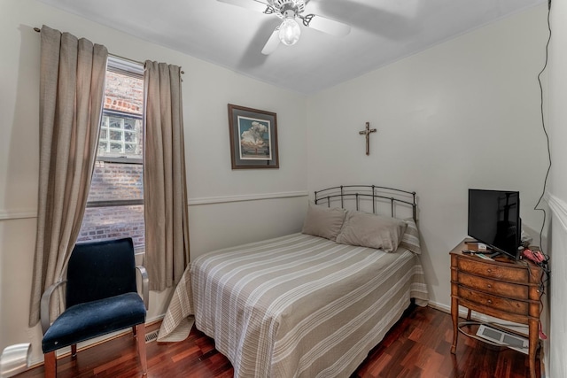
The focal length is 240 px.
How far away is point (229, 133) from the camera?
9.00 ft

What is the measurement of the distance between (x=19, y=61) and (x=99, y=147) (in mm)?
697

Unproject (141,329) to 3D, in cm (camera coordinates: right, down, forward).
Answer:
(-97, 96, 165)

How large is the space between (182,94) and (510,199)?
2.79m

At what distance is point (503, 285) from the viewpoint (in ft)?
5.12

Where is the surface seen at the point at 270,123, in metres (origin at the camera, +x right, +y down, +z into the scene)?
(-0.17, -0.85, 3.14)

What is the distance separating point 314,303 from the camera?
1.46m

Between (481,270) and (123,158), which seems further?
(123,158)

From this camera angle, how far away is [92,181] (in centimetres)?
200

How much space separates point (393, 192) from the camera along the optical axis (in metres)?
2.72

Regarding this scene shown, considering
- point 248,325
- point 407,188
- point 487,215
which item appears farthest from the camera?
point 407,188

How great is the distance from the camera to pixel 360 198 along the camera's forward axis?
3.03m

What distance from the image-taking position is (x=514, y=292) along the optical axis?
1525mm

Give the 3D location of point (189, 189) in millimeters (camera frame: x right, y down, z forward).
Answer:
(-950, 9, 2438)

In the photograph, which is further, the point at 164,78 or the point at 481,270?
the point at 164,78

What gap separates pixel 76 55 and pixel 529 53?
11.3 ft

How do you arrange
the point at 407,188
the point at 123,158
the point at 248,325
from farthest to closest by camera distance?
the point at 407,188
the point at 123,158
the point at 248,325

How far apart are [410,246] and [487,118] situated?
132 centimetres

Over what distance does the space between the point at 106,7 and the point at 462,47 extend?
2965 millimetres

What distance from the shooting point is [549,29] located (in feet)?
5.74

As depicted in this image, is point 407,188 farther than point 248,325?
Yes

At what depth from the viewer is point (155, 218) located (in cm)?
215

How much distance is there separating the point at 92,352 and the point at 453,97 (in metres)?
3.75
